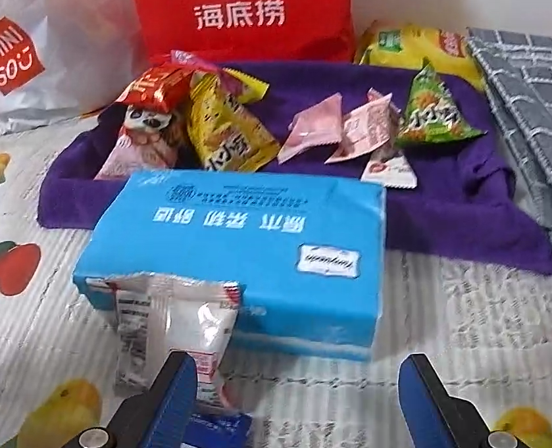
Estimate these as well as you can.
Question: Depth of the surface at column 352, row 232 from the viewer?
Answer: 7.4 inches

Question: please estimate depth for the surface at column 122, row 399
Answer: 7.7 inches

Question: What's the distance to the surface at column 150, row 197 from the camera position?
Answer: 8.6 inches

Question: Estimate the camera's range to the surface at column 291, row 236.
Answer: 7.4 inches

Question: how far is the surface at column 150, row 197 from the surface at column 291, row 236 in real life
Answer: 3.3 inches

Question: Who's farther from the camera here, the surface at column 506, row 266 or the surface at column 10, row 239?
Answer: the surface at column 10, row 239

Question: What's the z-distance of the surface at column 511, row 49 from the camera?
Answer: 14.4 inches

